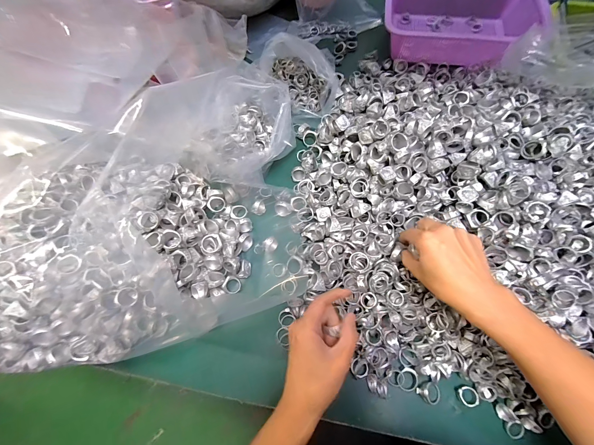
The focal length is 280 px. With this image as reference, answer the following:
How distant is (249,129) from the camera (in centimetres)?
42.0

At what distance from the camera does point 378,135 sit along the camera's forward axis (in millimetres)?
394

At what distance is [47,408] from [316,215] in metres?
1.206

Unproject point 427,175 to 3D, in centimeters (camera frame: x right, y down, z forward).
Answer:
(18.6, -6.6, 39.2)

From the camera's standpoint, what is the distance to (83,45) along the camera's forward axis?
0.421 meters

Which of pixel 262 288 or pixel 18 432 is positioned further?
pixel 18 432

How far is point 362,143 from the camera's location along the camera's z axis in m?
0.410

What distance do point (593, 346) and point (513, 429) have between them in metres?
0.138

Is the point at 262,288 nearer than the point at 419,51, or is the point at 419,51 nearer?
the point at 262,288

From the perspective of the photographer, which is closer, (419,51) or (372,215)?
(372,215)

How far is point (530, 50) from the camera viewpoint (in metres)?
0.437

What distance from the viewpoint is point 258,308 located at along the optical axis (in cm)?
38.4

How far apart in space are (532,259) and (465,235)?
10.6 centimetres

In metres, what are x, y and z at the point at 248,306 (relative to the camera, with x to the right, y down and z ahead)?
(-0.068, 0.118, 0.386)

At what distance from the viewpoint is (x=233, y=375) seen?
36.0 cm

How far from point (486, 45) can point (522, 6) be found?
15.8 centimetres

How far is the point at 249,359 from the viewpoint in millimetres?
366

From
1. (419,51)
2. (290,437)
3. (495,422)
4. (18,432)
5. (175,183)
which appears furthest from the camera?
(18,432)

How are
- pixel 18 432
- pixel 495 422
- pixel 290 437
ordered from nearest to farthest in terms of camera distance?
pixel 290 437 → pixel 495 422 → pixel 18 432

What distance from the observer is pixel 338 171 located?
1.421ft

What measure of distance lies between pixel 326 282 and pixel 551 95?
0.513 metres

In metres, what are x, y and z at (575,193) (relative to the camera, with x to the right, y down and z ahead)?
(0.347, -0.036, 0.344)

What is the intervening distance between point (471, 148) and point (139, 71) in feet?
1.629
